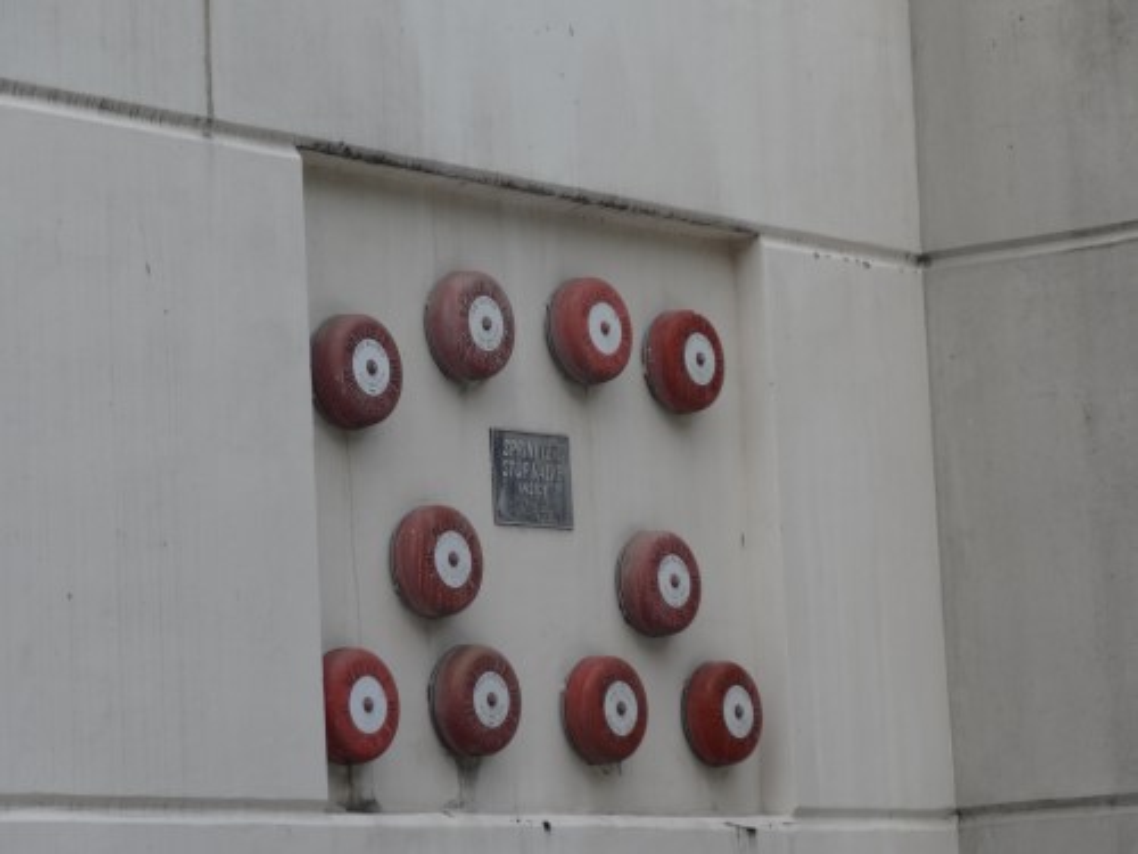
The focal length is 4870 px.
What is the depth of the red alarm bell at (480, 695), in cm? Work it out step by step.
Edge pixels: (475, 644), (475, 760)
Physical span ~ 28.5 cm
Span in the image = 760 - 644 = 116 px
Distance from the camera = focal length * physical span / span in the image = 4870 * 28.5 / 116 = 1196.5 cm
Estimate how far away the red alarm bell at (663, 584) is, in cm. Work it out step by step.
Edge pixels: (658, 530), (658, 638)
Physical span ~ 28.5 cm
Span in the image = 638 - 530 = 108 px
Distance from the camera = focal length * physical span / span in the image = 4870 * 28.5 / 108 = 1285.1 cm
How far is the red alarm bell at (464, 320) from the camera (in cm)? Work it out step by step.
Edge pixels: (468, 270), (468, 385)
Physical span ~ 29.0 cm
Span in the image = 385 - 270 = 115 px
Distance from the camera = focal length * physical span / span in the image = 4870 * 29.0 / 115 = 1228.1 cm
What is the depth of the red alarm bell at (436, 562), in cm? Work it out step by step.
Edge pixels: (436, 504), (436, 619)
Physical span ~ 28.2 cm
Span in the image = 619 - 504 = 115 px
Distance from the camera = focal length * physical span / span in the image = 4870 * 28.2 / 115 = 1194.2 cm
